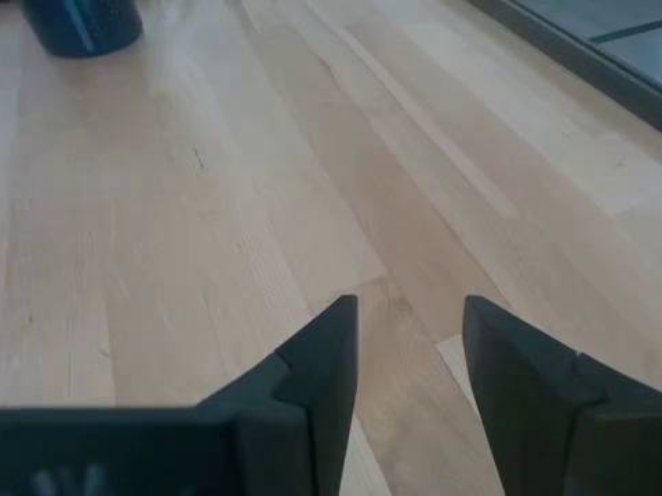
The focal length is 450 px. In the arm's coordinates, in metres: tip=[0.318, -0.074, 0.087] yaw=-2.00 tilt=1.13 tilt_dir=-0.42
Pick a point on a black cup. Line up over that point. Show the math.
Black cup: at (84, 28)
Spot straight below the gripper: (404, 467)
Error right in the image ≈ -0.258 m
Error up in the image ≈ 0.331 m
Image right, in the arm's axes = (cos(yaw), sin(yaw)) = (cos(-2.00), sin(-2.00)) = (-0.416, -0.909)
Image up, in the arm's axes = (-sin(yaw), cos(yaw)) = (0.909, -0.416)
Move = error right × image right + error up × image up = -0.258 × (-0.416, -0.909) + 0.331 × (0.909, -0.416) = (0.408, 0.097) m
Target = tip + move = (0.318, -0.074) + (0.408, 0.097) = (0.726, 0.023) m
Distance to move = √(0.408² + 0.097²) = 0.419 m
Lined up before the move (within 0.02 m)? 0.419 ≥ 0.02, so no
